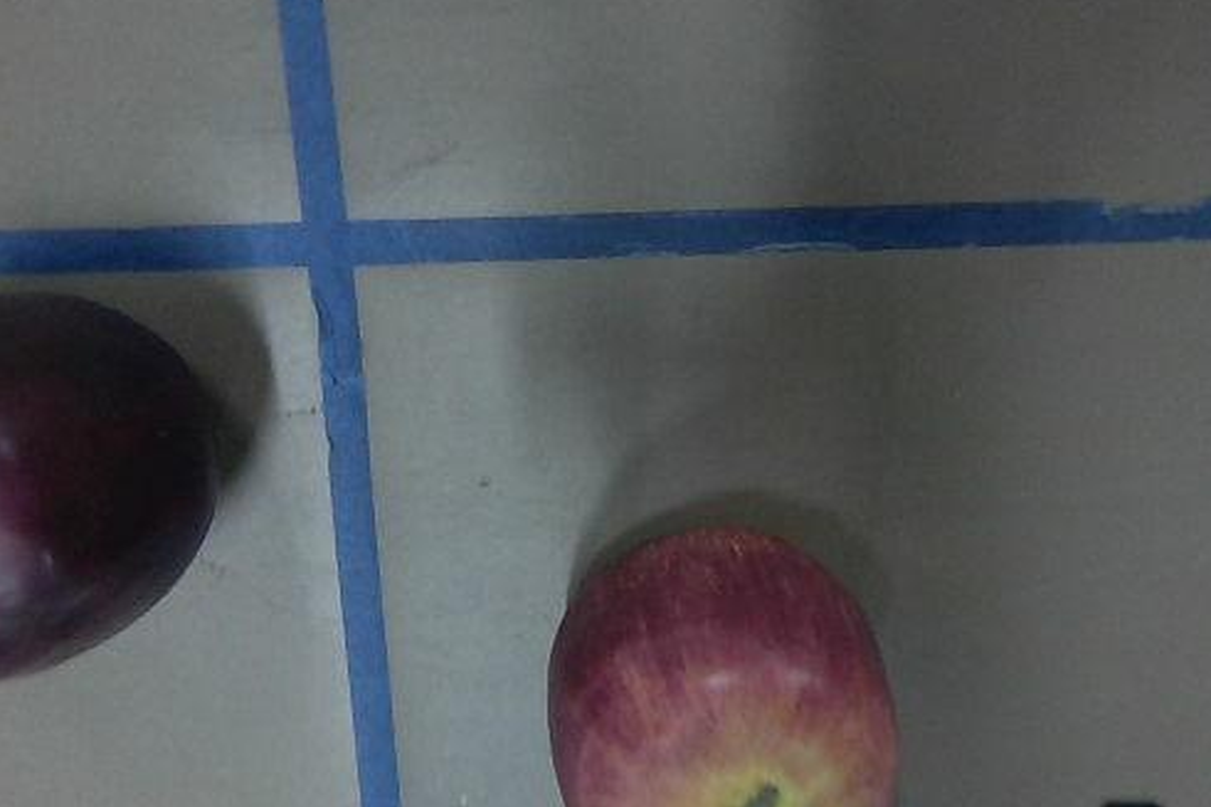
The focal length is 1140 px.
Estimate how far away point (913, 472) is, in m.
0.269
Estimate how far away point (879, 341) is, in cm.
26.1
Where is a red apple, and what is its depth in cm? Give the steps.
Pixel: (721, 699)
Edges: (553, 757), (891, 700)
Apparent size = √((891 - 553)² + (757 - 700)²) = 343 px
Real size ≈ 6.8 cm
Depth = focal length × real size / apparent size = 1140 × 6.8 / 343 = 22.6 cm
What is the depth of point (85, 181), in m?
0.249
